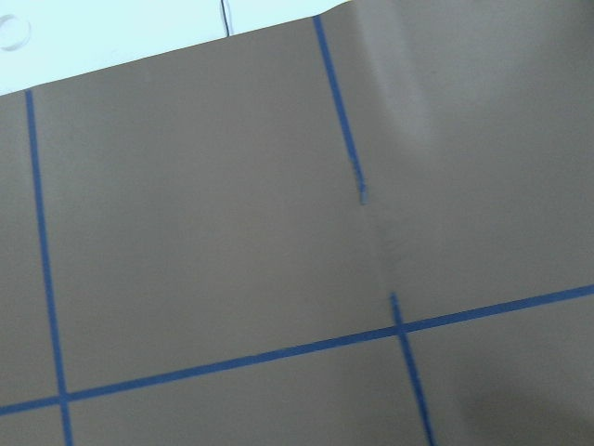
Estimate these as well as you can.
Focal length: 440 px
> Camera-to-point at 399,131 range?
0.508 m
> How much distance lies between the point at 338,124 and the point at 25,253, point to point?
0.414 m
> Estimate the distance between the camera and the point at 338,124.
0.518 m
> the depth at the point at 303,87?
0.530 m
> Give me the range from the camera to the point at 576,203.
0.474 m
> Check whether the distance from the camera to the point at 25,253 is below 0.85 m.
yes
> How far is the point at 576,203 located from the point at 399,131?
0.207 m
